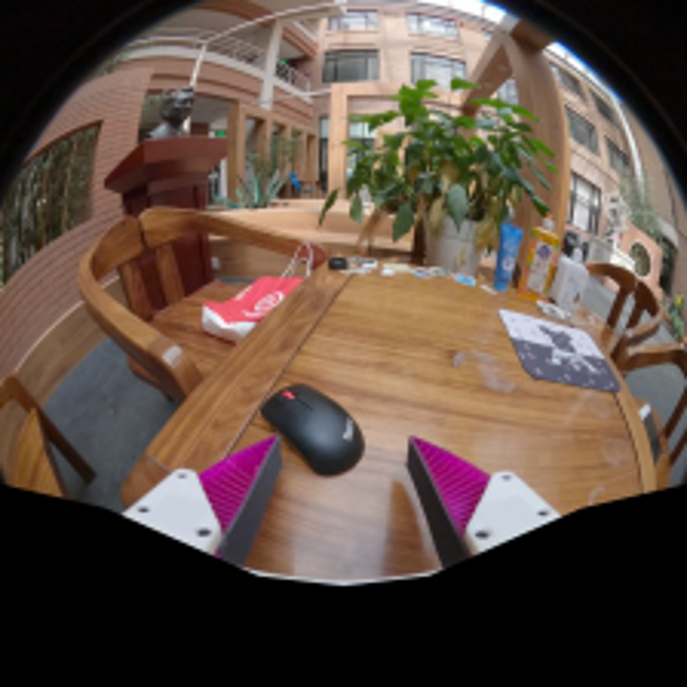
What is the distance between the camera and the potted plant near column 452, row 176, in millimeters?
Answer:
Approximately 773 mm.
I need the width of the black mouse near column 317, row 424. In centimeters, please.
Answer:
4.9 cm, roughly.
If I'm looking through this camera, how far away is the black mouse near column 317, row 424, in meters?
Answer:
Estimated at 0.210 m.
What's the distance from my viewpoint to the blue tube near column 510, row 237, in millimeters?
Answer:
486 mm, roughly.
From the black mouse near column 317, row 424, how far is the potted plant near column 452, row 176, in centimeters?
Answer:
Estimated: 96.7 cm.
